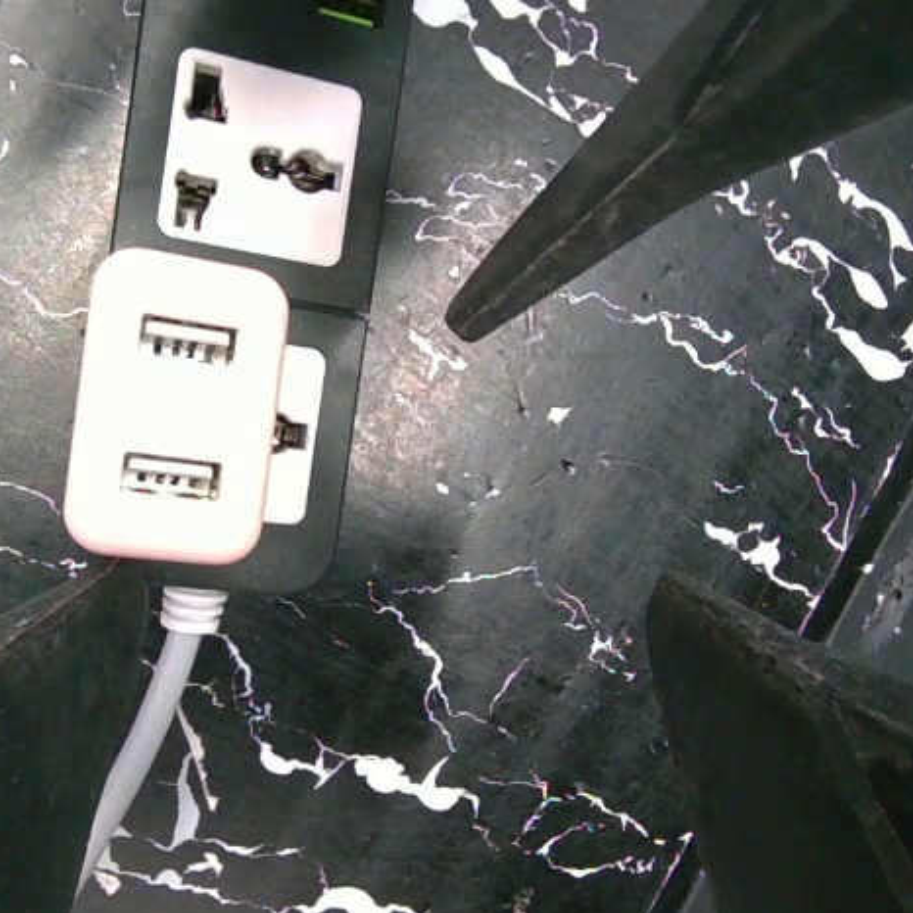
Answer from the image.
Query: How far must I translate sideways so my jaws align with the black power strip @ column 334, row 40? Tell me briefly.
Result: Around 10 millimeters to the left.
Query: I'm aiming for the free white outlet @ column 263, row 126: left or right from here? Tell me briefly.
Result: My answer: left.
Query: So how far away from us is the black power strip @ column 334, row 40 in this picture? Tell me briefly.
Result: Maybe 157 millimeters.
